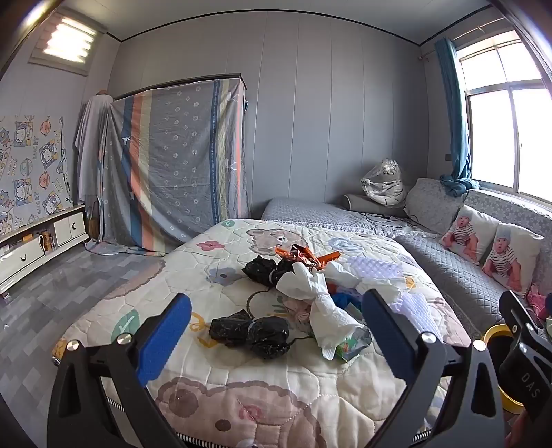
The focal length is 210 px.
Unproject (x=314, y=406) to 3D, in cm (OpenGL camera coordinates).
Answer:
(4.1, -18.9, -17.3)

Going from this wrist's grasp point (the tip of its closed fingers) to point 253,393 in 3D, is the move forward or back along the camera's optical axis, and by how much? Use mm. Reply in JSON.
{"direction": "forward", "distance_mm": 59}

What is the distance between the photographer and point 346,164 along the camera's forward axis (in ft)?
7.112

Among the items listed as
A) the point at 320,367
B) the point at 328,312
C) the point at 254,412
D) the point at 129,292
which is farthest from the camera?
the point at 129,292

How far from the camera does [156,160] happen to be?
5.381 ft

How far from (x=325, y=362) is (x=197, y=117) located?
6.263 feet

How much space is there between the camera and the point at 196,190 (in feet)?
5.679

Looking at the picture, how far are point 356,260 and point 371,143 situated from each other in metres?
2.215

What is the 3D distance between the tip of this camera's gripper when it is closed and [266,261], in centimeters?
32.2

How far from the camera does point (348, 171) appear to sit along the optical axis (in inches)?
86.18

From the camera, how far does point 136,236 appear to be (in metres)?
1.826

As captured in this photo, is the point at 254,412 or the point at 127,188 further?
the point at 127,188

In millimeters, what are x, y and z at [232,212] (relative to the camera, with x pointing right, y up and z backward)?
(-384, 187, -1797)

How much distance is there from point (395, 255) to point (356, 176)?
1.834 metres

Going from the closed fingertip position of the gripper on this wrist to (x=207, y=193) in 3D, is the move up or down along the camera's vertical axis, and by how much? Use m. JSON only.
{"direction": "up", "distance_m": 0.389}

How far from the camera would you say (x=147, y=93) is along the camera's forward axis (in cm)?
142.7

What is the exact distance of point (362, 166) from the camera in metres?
2.169

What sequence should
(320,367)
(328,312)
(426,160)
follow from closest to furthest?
(320,367) → (328,312) → (426,160)

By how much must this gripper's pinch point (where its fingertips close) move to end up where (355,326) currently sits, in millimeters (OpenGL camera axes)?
(98, -78, -101)

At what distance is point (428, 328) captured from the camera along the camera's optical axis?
24.9 cm

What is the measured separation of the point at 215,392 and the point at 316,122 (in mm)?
2360

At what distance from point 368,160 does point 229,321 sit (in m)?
2.374

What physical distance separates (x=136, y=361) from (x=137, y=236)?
7.341 feet

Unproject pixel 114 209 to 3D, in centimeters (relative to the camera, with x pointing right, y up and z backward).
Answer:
(-171.8, 26.6, -174.8)

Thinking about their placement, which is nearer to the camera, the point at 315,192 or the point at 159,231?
the point at 159,231

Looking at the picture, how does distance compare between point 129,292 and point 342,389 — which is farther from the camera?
point 129,292

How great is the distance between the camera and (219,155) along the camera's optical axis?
5.410 ft
